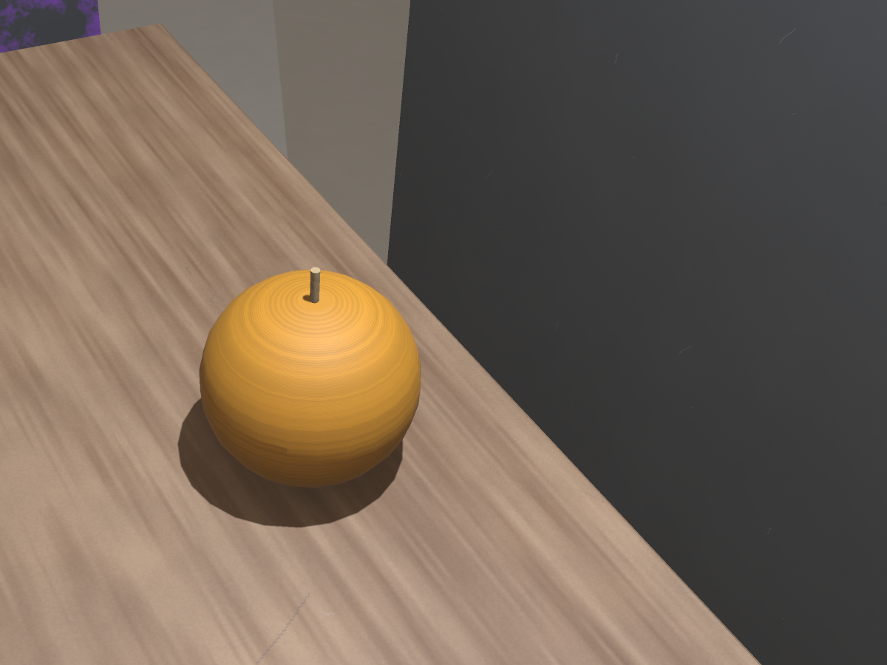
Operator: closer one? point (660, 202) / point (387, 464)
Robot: point (387, 464)
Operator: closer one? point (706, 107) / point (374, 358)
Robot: point (374, 358)
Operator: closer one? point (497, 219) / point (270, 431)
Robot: point (270, 431)
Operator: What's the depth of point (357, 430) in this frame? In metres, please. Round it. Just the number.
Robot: 0.30
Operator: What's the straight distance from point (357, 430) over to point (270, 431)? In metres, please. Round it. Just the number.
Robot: 0.02
